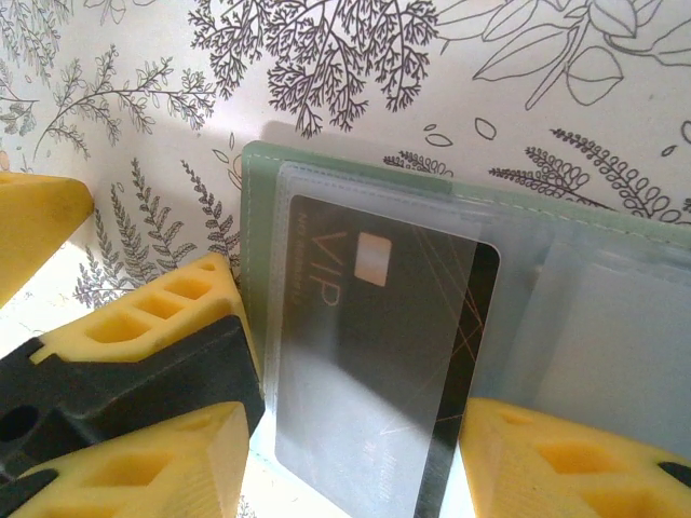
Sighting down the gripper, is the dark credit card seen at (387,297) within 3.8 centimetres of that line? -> Yep.
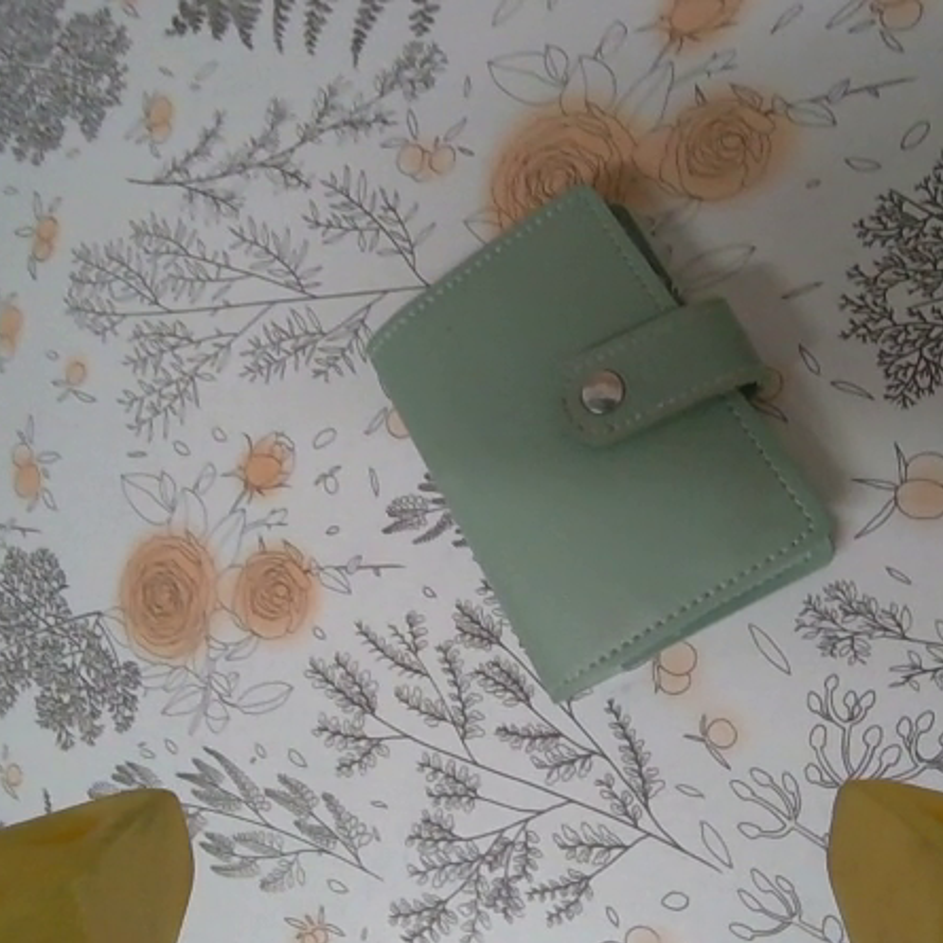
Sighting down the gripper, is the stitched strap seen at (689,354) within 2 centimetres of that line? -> Nope.
